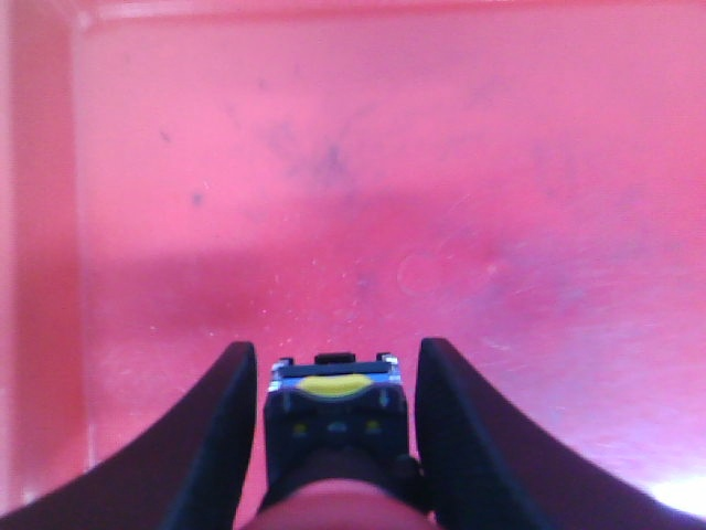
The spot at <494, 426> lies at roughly 3.3 inches from the camera.
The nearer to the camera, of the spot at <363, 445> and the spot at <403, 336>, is the spot at <363, 445>.
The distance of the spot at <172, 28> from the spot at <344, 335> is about 5.2 inches.
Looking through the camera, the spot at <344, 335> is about 7.8 inches away.
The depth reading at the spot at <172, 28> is 8.3 inches.
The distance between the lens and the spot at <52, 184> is 7.6 inches.
